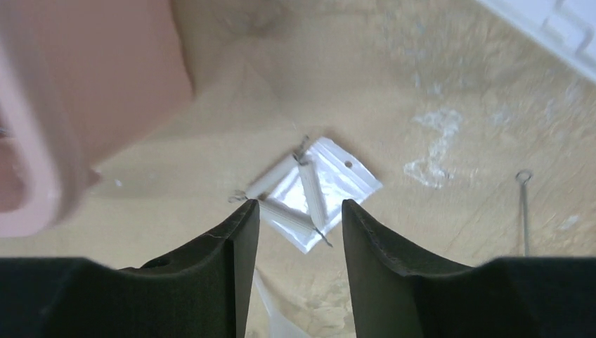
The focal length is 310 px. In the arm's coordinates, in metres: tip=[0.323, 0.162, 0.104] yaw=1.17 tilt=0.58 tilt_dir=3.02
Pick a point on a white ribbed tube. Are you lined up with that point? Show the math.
White ribbed tube: pixel (276, 174)
Going straight down, the gripper lands at: (322, 154)
Offset right in the image ≈ -0.037 m
Offset up in the image ≈ -0.019 m
Image right, in the arm's axes = (cos(yaw), sin(yaw)) = (cos(1.17), sin(1.17)) = (0.390, 0.921)
Image up, in the arm's axes = (-sin(yaw), cos(yaw)) = (-0.921, 0.390)
Move = offset right · image right + offset up · image up = -0.037 · (0.390, 0.921) + (-0.019) · (-0.921, 0.390) = (0.003, -0.041) m
Target = tip + move = (0.323, 0.162) + (0.003, -0.041) = (0.326, 0.121) m
Distance to move = √(0.003² + (-0.041)²) = 0.041 m
Lined up (within 0.02 m)? 0.041 ≥ 0.02, so no
